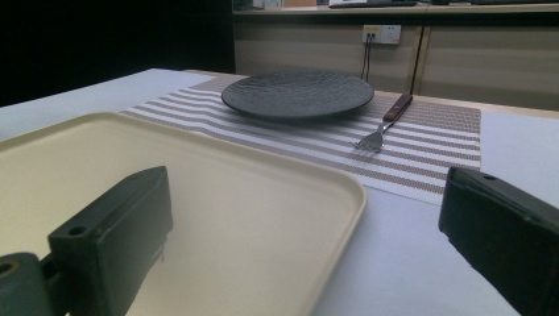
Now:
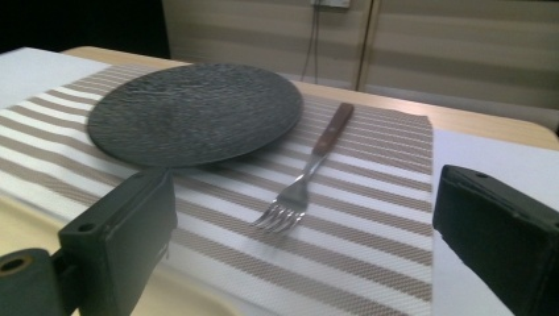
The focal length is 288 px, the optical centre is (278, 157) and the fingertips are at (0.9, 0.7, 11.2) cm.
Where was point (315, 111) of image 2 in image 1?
[379, 102]
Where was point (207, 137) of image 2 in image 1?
[304, 110]
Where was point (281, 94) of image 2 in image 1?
[355, 87]
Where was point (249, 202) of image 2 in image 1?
[341, 142]
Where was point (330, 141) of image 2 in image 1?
[396, 113]
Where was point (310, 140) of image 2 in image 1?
[379, 115]
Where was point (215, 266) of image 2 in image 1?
[327, 167]
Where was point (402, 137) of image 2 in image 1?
[454, 115]
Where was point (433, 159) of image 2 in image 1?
[480, 126]
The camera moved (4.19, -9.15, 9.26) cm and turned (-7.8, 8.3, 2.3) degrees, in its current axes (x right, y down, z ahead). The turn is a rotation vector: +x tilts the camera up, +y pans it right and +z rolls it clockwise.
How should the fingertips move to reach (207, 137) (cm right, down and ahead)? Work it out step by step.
Same point in image 1: (304, 110)
Lens distortion: small
With the camera's turn undone = (304, 110) rotated by (7.8, -8.3, -2.3) degrees = (260, 68)
Parallax in y = 68 - 137 = -69 px
Pixels from centre = 68 - 157 = -89 px
Depth = (focal length × move down - pixels from centre × move ahead) / parallax = (288 × (-9.15) - (-89) × 9.26) / (-69) = (-2635.2 - (-824.14)) / (-69) = -1811.06 / (-69) = 26.2 cm
Right of the camera = (x - centre x) × depth / focal length = (207 - 278) × 26.2 / 288 = -6.5 cm
Down from the camera = (y - centre y) × depth / focal length = (137 - 157) × 26.2 / 288 = -1.8 cm
From the fingertips = (right, down, depth) - fingertips = (-6.5, -1.8, 26.2) - (0.9, 0.7, 11.2) = (-7.4, -2.5, 15.0) cm
Between the fingers? no
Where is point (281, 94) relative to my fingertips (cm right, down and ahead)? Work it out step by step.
Same point in image 1: (355, 87)
Lens distortion: small
With the camera's turn undone = (355, 87) rotated by (7.8, -8.3, -2.3) degrees = (310, 44)
Parallax in y = 44 - 94 = -50 px
Pixels from centre = 44 - 157 = -113 px
Depth = (focal length × move down - pixels from centre × move ahead) / parallax = (288 × (-9.15) - (-113) × 9.26) / (-50) = (-2635.2 - (-1046.38)) / (-50) = -1588.82 / (-50) = 31.8 cm
Right of the camera = (x - centre x) × depth / focal length = (281 - 278) × 31.8 / 288 = 0.3 cm
Down from the camera = (y - centre y) × depth / focal length = (94 - 157) × 31.8 / 288 = -7.0 cm
From the fingertips = (right, down, depth) - fingertips = (0.3, -7.0, 31.8) - (0.9, 0.7, 11.2) = (-0.6, -7.7, 20.6) cm
Between the fingers? no
